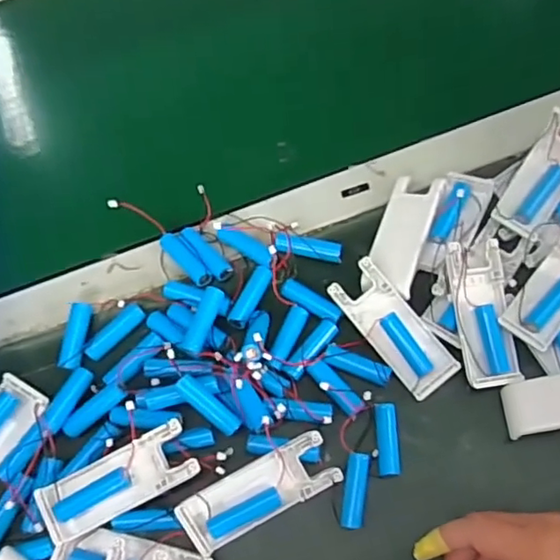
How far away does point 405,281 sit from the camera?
42.1 cm

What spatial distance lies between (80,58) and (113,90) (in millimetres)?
39

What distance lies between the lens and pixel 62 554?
1.247ft

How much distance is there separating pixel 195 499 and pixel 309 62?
433mm

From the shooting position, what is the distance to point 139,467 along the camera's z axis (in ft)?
1.28

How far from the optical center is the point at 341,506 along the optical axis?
37.3 cm

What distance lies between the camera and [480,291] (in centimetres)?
41.5

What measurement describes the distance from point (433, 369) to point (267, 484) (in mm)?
141

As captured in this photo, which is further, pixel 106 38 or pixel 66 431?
pixel 106 38

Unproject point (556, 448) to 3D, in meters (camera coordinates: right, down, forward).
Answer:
(0.190, 0.115, 0.359)

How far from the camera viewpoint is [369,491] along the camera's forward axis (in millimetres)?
378

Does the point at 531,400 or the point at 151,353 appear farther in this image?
the point at 151,353

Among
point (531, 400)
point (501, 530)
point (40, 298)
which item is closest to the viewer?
point (501, 530)

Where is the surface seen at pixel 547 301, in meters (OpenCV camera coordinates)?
(0.190, 0.014, 0.388)

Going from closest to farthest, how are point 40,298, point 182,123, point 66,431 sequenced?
point 66,431, point 40,298, point 182,123

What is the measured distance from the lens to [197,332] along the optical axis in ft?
1.41

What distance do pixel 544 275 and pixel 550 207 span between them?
5.5cm

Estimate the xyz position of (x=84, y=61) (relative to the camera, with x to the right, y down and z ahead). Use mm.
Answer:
(-181, -203, 643)

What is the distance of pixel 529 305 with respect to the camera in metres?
0.39

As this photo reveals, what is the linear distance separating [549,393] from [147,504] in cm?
28.8

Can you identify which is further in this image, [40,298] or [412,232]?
[40,298]

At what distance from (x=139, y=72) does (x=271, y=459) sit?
17.08 inches

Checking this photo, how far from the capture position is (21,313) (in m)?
0.48
